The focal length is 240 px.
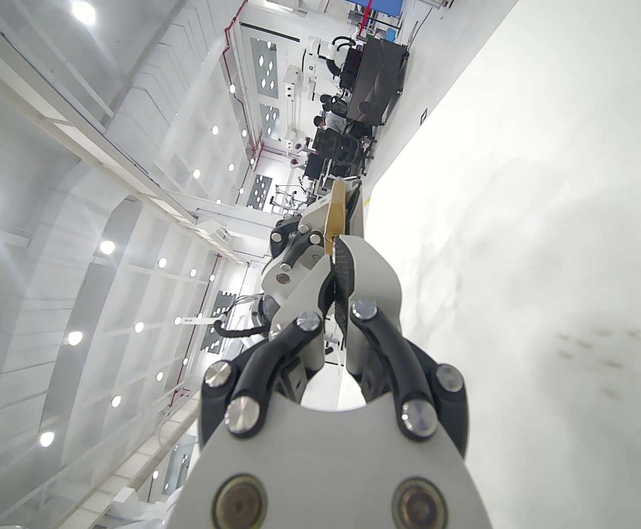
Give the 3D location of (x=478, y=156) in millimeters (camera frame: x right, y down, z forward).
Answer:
(159, -98, 249)

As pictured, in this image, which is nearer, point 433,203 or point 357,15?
point 433,203

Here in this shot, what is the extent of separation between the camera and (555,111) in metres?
0.167

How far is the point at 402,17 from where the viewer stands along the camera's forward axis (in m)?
4.576

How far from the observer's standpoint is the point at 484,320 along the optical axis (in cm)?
19.2

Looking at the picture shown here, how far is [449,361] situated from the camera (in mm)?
221

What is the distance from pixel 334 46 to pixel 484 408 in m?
4.165

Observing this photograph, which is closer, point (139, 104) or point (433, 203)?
point (433, 203)

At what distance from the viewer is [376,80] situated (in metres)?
3.308

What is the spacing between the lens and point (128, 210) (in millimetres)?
3762

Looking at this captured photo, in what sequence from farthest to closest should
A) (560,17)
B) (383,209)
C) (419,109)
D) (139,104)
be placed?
(139,104)
(419,109)
(383,209)
(560,17)

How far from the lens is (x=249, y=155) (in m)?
6.674

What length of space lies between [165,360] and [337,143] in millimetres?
6159

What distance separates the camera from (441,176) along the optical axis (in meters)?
0.315

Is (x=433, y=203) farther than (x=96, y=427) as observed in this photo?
No

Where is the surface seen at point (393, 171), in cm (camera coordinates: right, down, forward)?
(14.5, -17.0, 51.8)

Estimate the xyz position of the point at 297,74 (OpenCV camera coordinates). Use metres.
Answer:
(-0.704, -4.187, 5.626)

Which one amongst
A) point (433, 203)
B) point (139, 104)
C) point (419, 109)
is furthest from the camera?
point (139, 104)

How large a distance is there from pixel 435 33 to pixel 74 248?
5.162m

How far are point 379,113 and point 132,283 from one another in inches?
203.27

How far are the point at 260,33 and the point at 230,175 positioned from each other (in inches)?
131.60

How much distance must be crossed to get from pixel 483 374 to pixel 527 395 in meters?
0.038

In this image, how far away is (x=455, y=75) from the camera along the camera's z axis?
184.5 centimetres
